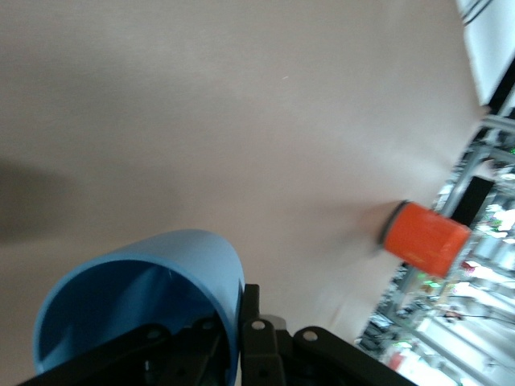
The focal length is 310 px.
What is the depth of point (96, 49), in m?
0.22
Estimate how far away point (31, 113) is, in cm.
21.3
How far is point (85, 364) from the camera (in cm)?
9.7
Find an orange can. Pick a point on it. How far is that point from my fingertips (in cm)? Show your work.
Where the fingertips would meet: at (240, 314), depth: about 16.4 cm
Orange can: at (426, 239), depth: about 90.9 cm
Ahead = object depth - fingertip depth = 90.9 - 16.4 = 74.5 cm
Right of the fingertips: about 49.9 cm
Down from the fingertips: about 6.3 cm
Straight-line distance = sqrt(ahead^2 + right^2 + down^2) = sqrt(74.5^2 + 49.9^2 + 6.3^2) = 89.9 cm
